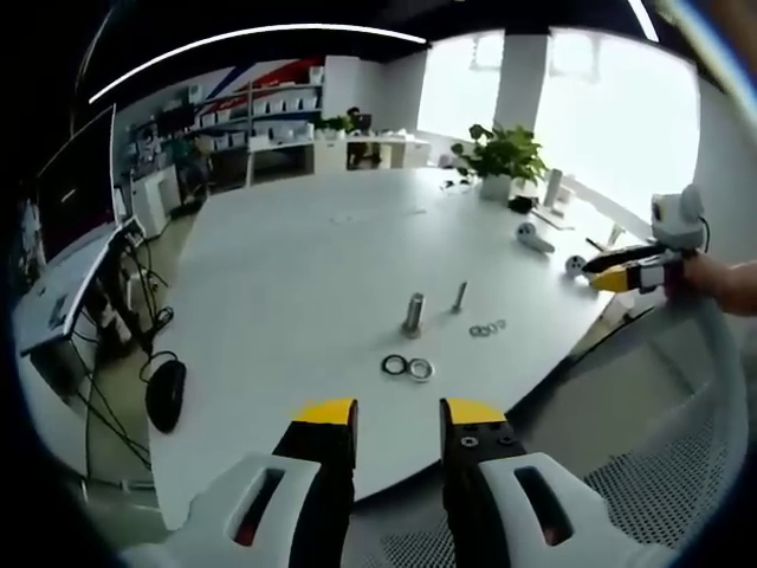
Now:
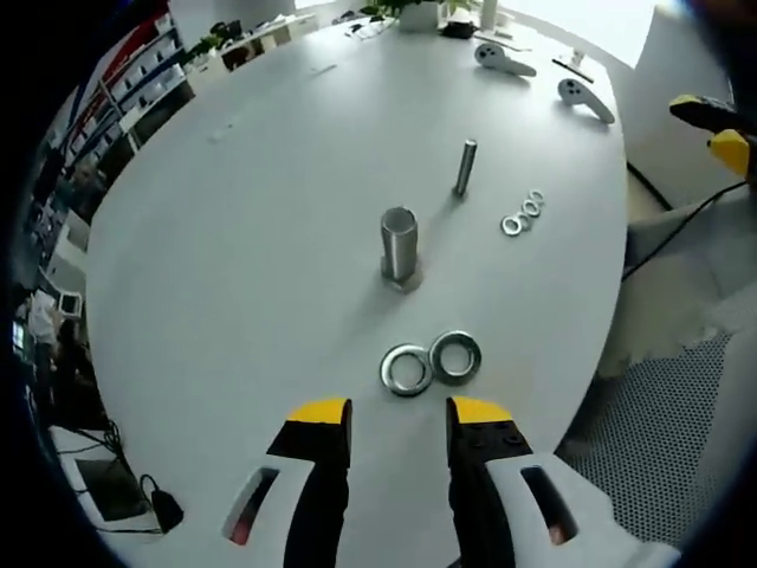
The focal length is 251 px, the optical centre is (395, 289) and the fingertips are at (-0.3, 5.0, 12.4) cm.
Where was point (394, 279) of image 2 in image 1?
[406, 328]
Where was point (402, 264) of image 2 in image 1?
[414, 319]
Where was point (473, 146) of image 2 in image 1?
[465, 281]
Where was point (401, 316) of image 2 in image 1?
[402, 346]
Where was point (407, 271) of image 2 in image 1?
[414, 324]
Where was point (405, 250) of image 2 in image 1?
[416, 310]
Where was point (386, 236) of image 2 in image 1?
[411, 304]
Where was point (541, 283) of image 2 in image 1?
[481, 360]
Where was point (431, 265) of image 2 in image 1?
[427, 332]
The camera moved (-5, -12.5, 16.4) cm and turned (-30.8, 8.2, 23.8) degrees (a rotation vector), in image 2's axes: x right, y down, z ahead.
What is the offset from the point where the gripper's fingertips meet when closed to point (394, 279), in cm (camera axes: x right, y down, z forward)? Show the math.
In image 1: (406, 328)
Lens distortion: small
Corrected for the turn = (406, 328) rotated by (30.8, -8.2, -23.8) degrees = (356, 191)
Parallax in y = 191 - 279 = -88 px
Pixels from centre = 191 - 289 = -98 px
Depth = (focal length * move down - pixels from centre * move ahead) / parallax = (251 * (-12.5) - (-98) * 16.4) / (-88) = (-3137.5 - (-1607.2)) / (-88) = -1530.3 / (-88) = 17.4 cm
Right of the camera = (x - centre x) * depth / focal length = (394 - 395) * 17.4 / 251 = -0.1 cm
Down from the camera = (y - centre y) * depth / focal length = (279 - 289) * 17.4 / 251 = -0.7 cm
Offset = (right, down, depth) - fingertips = (-0.1, -0.7, 17.4) - (-0.3, 5.0, 12.4) = (0.2, -5.7, 5.0) cm
Would the fingertips close on that exact spot? no
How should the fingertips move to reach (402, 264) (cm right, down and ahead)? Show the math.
In image 1: (414, 319)
Lens distortion: small
Corrected for the turn = (414, 319) rotated by (30.8, -8.2, -23.8) degrees = (360, 178)
Parallax in y = 178 - 264 = -86 px
Pixels from centre = 178 - 289 = -111 px
Depth = (focal length * move down - pixels from centre * move ahead) / parallax = (251 * (-12.5) - (-111) * 16.4) / (-86) = (-3137.5 - (-1820.4)) / (-86) = -1317.1 / (-86) = 15.3 cm
Right of the camera = (x - centre x) * depth / focal length = (402 - 395) * 15.3 / 251 = 0.4 cm
Down from the camera = (y - centre y) * depth / focal length = (264 - 289) * 15.3 / 251 = -1.5 cm
Offset = (right, down, depth) - fingertips = (0.4, -1.5, 15.3) - (-0.3, 5.0, 12.4) = (0.7, -6.5, 2.9) cm
Would the fingertips close on that exact spot? no
